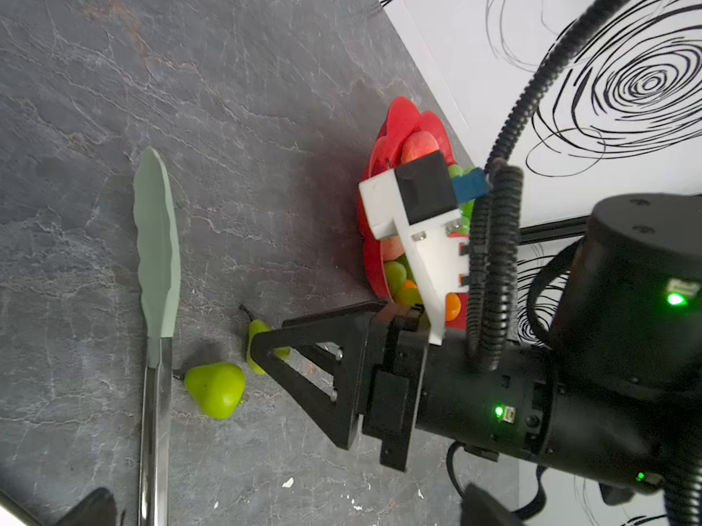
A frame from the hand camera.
Are the camera and the point at (432, 128) separated by more than 1000 millimetres? -> No
Are the camera and the point at (486, 278) separated by more than 79 millimetres? -> Yes
Are the camera and the point at (547, 37) separated by more than 730 millimetres? -> No
Are the camera and the point at (169, 390) separated by more than 79 millimetres? -> Yes
Are the camera and the point at (0, 290) separated by more than 300 millimetres? -> No
